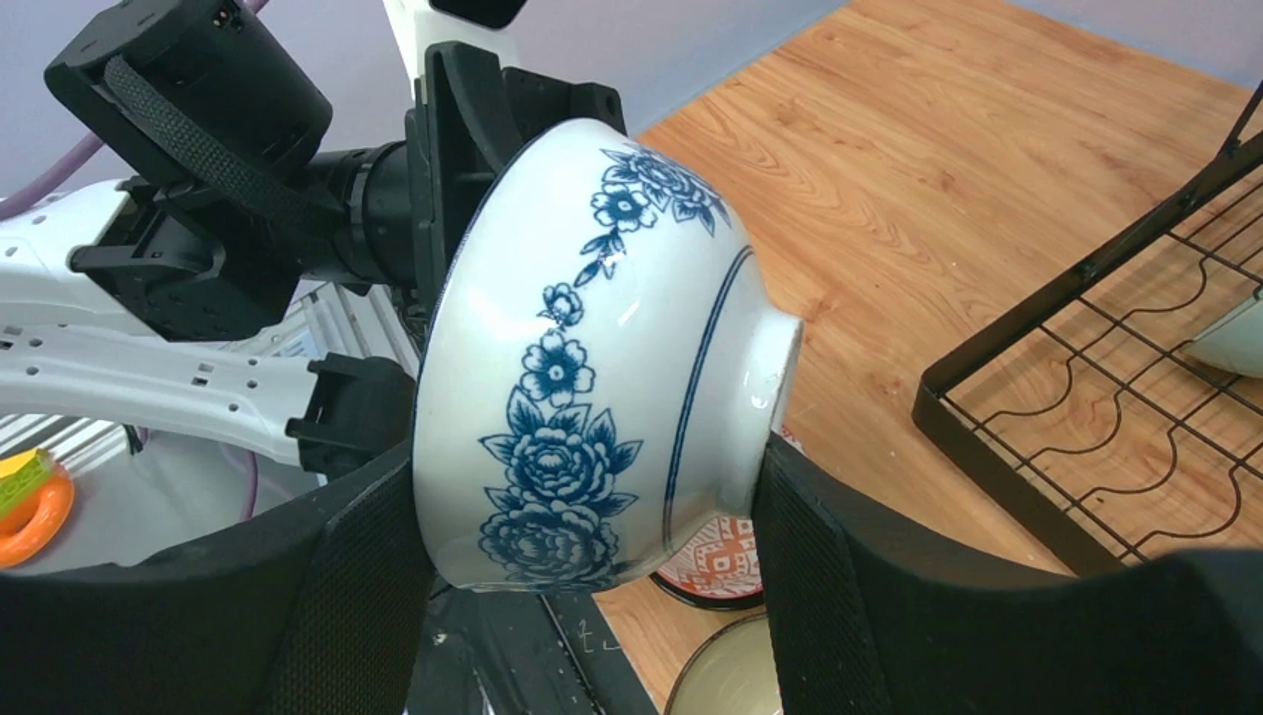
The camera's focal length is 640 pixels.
Ignore everything else; how wide is the blue-and-white floral bowl at (611, 353)?
Answer: about 68 mm
The blue-and-white floral bowl at (611, 353) is how far from the camera?
Answer: about 108 mm
